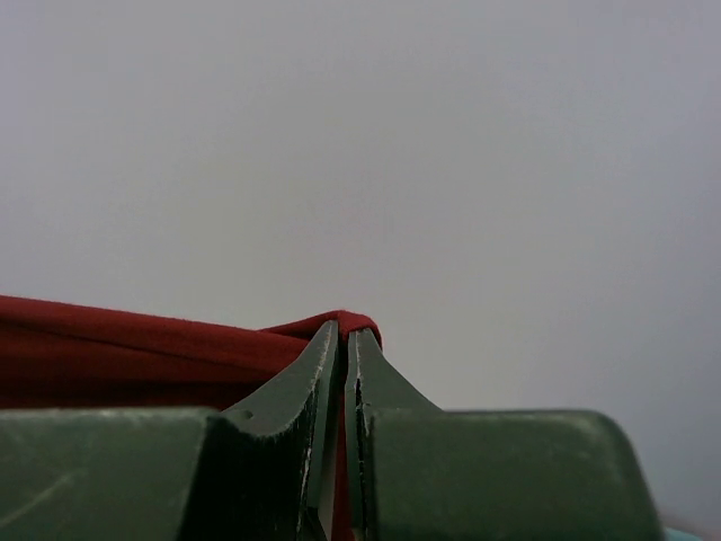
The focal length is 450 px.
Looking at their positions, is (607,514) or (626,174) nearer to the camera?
(607,514)

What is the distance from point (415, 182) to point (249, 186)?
0.649ft

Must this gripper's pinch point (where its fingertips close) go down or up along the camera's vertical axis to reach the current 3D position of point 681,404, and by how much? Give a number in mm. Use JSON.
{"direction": "down", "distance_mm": 119}

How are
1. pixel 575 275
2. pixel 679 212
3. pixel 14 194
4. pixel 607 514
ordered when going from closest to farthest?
pixel 607 514 < pixel 679 212 < pixel 575 275 < pixel 14 194

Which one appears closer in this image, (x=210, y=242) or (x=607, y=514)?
(x=607, y=514)

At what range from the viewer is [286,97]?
18.58 inches

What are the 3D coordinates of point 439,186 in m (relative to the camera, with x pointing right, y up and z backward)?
(0.080, 0.090, -0.460)

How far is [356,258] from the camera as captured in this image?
0.52 meters

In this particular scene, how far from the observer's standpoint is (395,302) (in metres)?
0.52

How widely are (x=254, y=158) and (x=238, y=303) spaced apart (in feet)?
0.63

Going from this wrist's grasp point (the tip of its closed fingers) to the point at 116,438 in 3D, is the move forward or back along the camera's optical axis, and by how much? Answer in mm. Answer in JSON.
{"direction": "back", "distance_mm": 117}

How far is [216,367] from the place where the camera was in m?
0.17

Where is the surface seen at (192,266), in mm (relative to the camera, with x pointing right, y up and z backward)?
(-226, 10, -588)

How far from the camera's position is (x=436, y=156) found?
449mm

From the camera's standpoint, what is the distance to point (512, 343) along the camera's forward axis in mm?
500

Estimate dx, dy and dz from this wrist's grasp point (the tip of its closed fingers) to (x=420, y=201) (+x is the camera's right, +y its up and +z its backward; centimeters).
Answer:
(6.6, 9.6, -32.2)

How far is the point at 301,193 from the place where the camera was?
0.51 meters

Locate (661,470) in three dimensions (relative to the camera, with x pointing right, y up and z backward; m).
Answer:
(0.339, -0.223, -0.498)

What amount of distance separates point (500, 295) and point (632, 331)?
0.14m

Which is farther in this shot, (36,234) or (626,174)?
(36,234)

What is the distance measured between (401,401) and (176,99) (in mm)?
539

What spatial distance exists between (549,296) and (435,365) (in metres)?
0.15

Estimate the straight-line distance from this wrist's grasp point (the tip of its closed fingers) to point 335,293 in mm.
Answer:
396

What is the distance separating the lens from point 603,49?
0.38 m

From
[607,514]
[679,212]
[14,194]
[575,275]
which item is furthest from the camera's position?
[14,194]

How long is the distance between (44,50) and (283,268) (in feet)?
1.33

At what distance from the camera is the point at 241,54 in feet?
1.54
